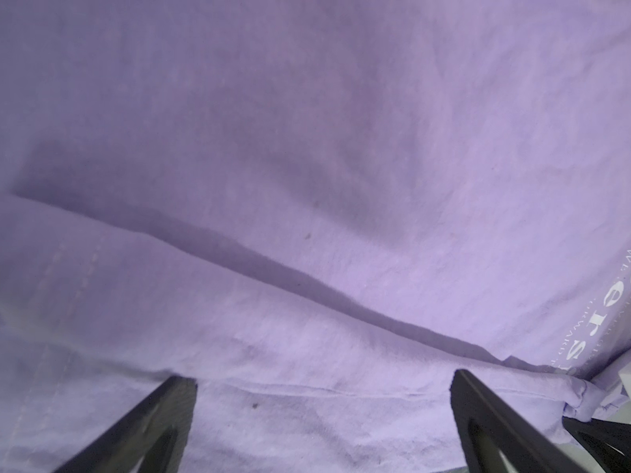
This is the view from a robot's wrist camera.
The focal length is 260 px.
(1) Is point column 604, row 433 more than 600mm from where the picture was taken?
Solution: nope
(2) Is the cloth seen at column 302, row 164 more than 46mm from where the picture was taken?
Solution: yep
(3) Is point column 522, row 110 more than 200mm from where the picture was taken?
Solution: nope
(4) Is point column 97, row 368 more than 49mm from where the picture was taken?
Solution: yep
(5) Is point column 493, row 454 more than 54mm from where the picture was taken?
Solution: yep
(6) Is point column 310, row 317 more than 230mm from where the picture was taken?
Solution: nope
